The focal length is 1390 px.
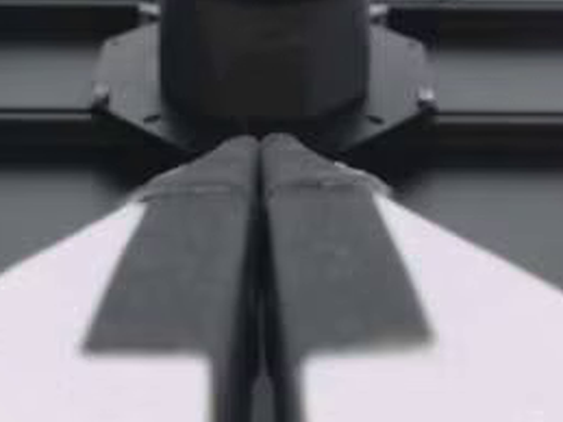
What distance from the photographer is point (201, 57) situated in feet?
2.499

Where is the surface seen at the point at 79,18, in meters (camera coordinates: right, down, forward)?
(-0.138, -0.132, 0.942)

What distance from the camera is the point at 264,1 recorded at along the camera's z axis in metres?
0.744

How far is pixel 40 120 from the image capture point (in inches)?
31.53

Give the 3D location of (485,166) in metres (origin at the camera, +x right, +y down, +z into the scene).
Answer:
(0.116, -0.025, 0.791)

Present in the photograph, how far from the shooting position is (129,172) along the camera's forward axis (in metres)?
0.779

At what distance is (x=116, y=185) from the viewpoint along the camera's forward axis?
2.516 ft

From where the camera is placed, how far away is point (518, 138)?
2.660 ft

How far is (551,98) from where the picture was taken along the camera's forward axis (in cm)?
86.4

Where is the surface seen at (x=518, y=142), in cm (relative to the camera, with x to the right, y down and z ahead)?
(13.8, -4.0, 81.2)

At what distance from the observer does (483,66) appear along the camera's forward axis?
0.903 meters

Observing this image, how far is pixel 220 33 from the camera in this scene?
74.9 centimetres

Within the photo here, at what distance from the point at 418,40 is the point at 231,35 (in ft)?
0.752
